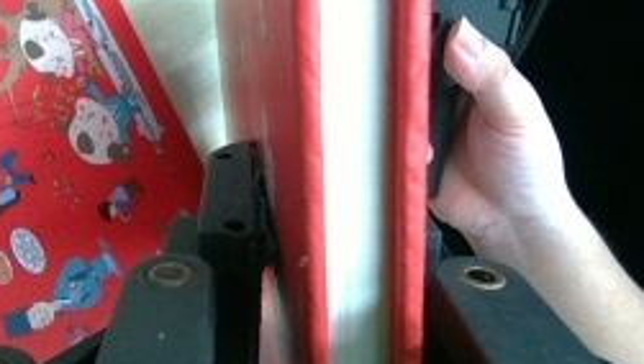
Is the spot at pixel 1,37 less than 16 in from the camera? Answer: yes
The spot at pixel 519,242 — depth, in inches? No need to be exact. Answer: around 12 in
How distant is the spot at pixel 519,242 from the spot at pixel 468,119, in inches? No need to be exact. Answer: around 3 in
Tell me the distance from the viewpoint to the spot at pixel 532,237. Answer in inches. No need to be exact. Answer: around 12 in
